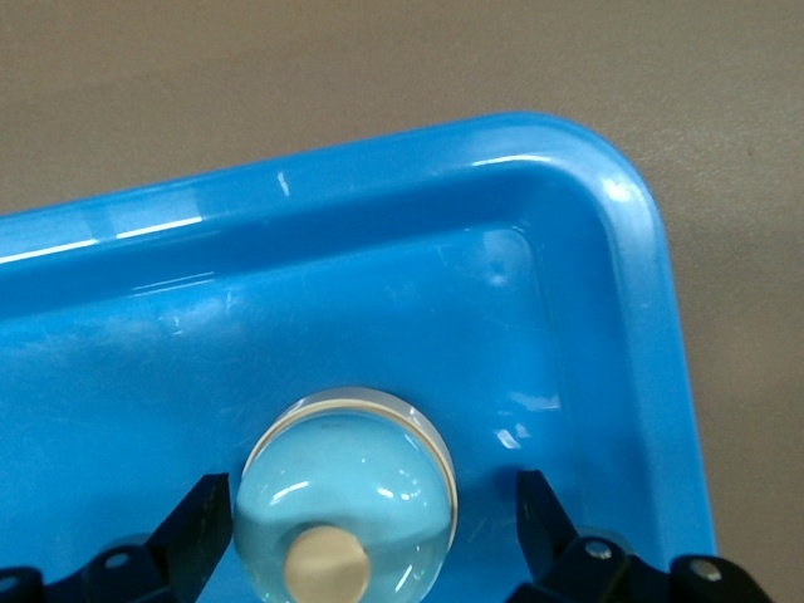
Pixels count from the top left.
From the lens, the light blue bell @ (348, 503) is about 11.5 cm away.
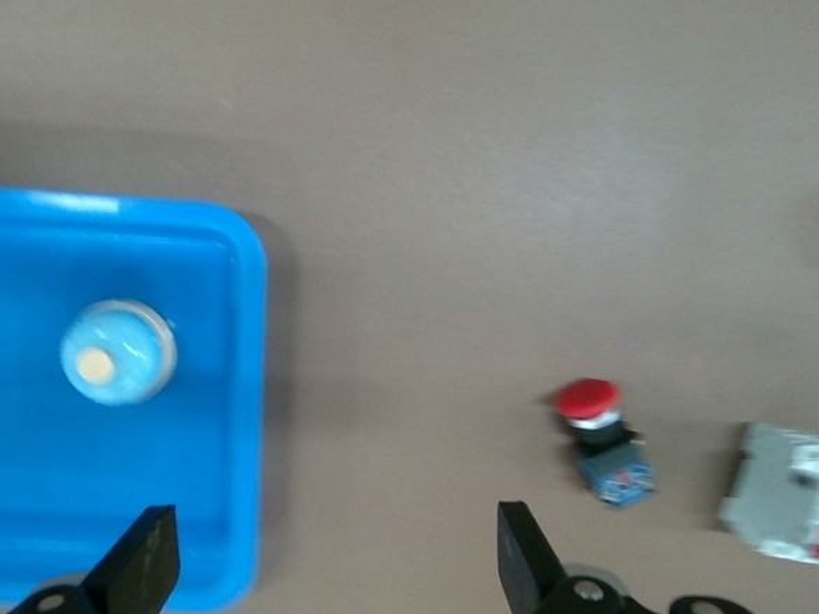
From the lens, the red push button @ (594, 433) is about 33.6 cm away.
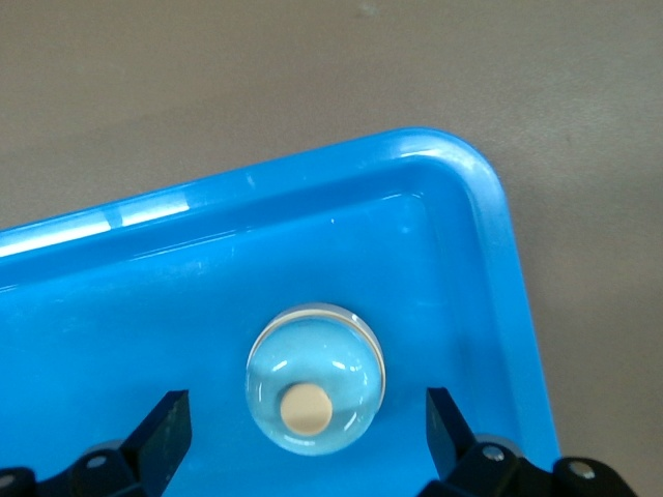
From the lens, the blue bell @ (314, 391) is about 15.0 cm away.
